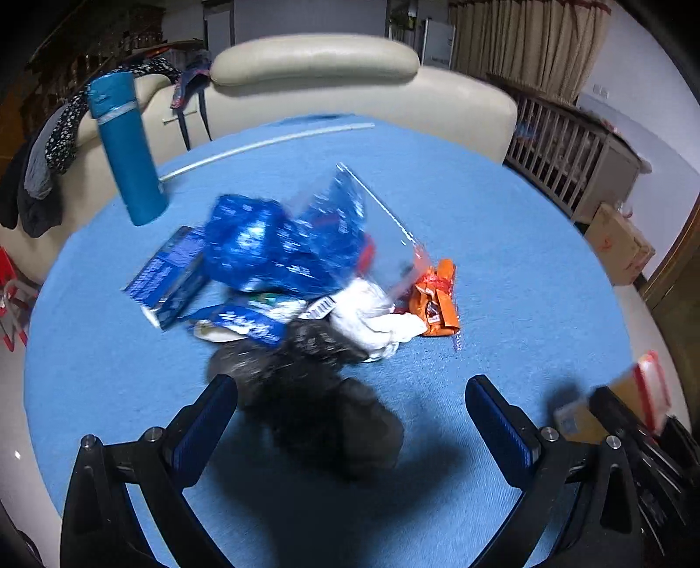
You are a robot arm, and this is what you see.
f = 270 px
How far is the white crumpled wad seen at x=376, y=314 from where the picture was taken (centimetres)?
15.0 cm

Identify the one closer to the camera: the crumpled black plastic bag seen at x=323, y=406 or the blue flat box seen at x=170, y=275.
the crumpled black plastic bag

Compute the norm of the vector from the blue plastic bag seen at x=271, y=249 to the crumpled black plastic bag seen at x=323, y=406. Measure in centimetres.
8.4 cm

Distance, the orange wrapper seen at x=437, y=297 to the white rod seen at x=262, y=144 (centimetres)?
44.8 cm

